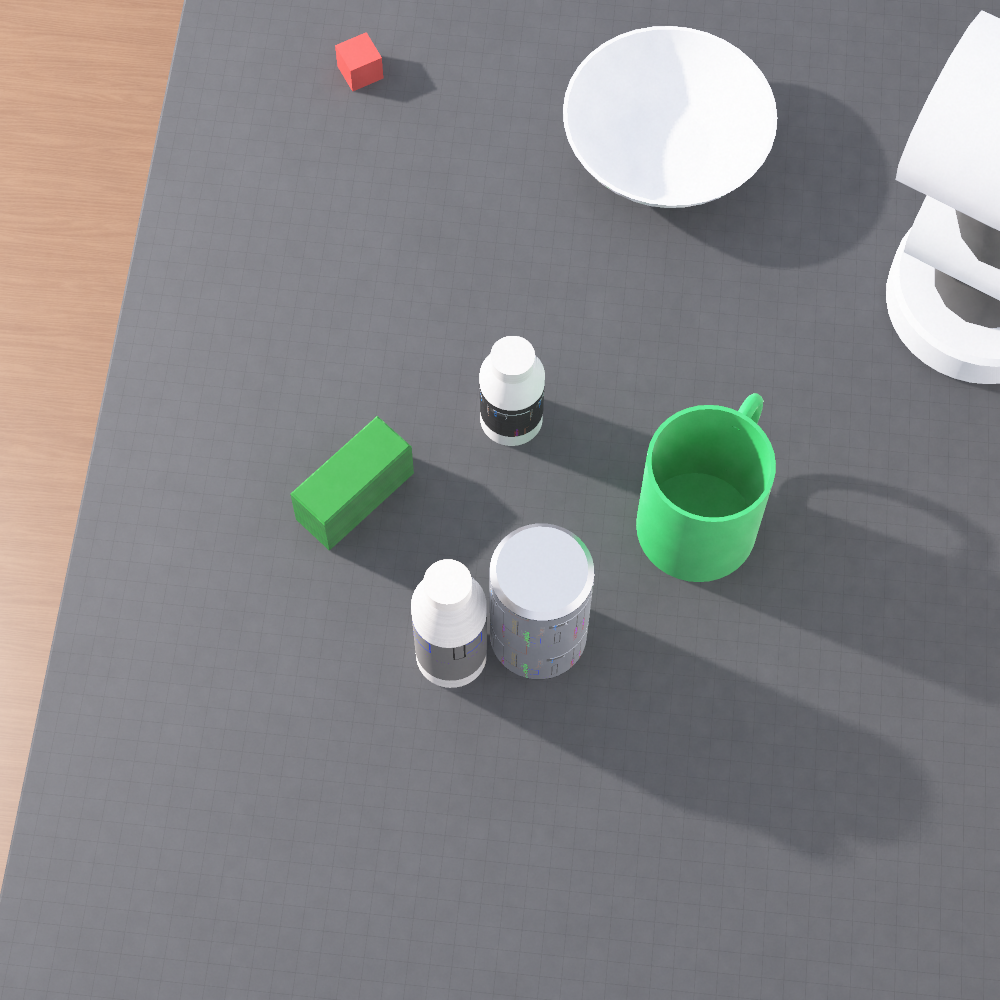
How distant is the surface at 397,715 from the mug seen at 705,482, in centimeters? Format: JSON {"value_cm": 27}
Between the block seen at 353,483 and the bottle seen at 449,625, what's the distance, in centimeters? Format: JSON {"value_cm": 15}
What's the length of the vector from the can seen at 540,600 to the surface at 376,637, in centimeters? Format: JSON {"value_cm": 16}
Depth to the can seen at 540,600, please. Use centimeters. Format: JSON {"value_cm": 127}
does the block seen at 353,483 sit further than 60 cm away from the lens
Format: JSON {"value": true}
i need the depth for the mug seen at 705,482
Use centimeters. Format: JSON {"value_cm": 143}
